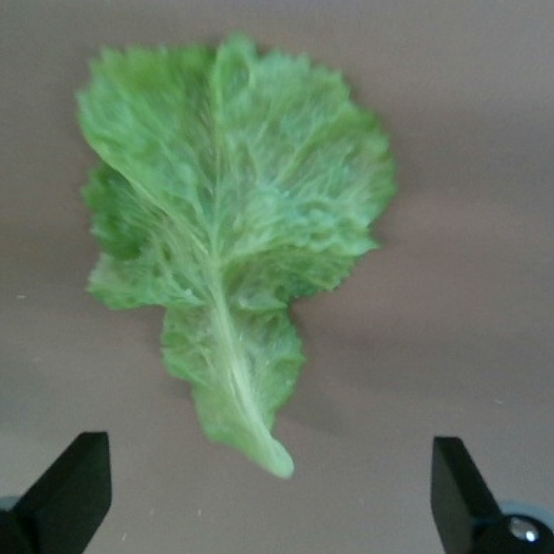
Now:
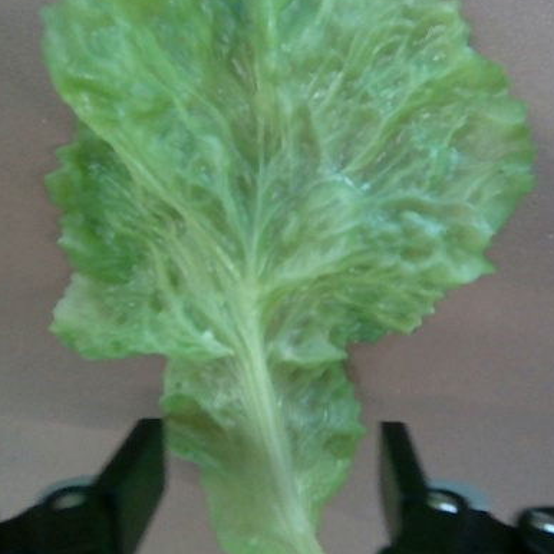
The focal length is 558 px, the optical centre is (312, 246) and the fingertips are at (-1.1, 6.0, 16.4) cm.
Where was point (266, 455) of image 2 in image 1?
[230, 371]
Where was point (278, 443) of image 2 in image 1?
[238, 363]
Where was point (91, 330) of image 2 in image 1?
[113, 290]
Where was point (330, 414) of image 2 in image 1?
[278, 346]
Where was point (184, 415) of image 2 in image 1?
[177, 347]
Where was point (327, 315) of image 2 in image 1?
[274, 278]
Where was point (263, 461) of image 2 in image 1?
[229, 375]
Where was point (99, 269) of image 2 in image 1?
[118, 249]
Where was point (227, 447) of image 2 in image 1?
[206, 367]
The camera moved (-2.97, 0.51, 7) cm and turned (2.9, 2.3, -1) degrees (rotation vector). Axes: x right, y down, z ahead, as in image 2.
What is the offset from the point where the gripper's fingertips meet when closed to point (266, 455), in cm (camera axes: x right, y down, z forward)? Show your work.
Same point in image 1: (230, 371)
Lens distortion: small
Without the rotation = (230, 371) rotated by (-2.9, -2.3, 1) degrees = (203, 400)
Shift in x = 203 − 266 = -63 px
Pixels from centre = 203 − 312 = -109 px
Depth = (focal length × move right − pixels from centre × move ahead) / shift = (558 × (-2.97) − (-109) × 7) / (-63) = (-1657.26 − (-763)) / (-63) = -894.26 / (-63) = 14.2 cm
Right of the camera = (x − centre x) × depth / focal length = (266 − 312) × 14.2 / 558 = -1.2 cm
Down from the camera = (y − centre y) × depth / focal length = (455 − 246) × 14.2 / 558 = 5.3 cm
Offset = (right, down, depth) − fingertips = (-1.2, 5.3, 14.2) − (-1.1, 6.0, 16.4) = (-0.1, -0.7, -2.2) cm
Is that point where the fingertips would close? yes
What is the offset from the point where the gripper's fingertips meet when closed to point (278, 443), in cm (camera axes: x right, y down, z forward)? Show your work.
Same point in image 1: (238, 363)
Lens distortion: small
Without the rotation = (238, 363) rotated by (-2.9, -2.3, 1) degrees = (212, 392)
Shift in x = 212 − 278 = -66 px
Pixels from centre = 212 − 312 = -100 px
Depth = (focal length × move right − pixels from centre × move ahead) / shift = (558 × (-2.97) − (-100) × 7) / (-66) = (-1657.26 − (-700)) / (-66) = -957.26 / (-66) = 14.5 cm
Right of the camera = (x − centre x) × depth / focal length = (278 − 312) × 14.5 / 558 = -0.9 cm
Down from the camera = (y − centre y) × depth / focal length = (443 − 246) × 14.5 / 558 = 5.1 cm
Offset = (right, down, depth) − fingertips = (-0.9, 5.1, 14.5) − (-1.1, 6.0, 16.4) = (0.2, -0.9, -1.9) cm
Is that point where the fingertips would close? maybe
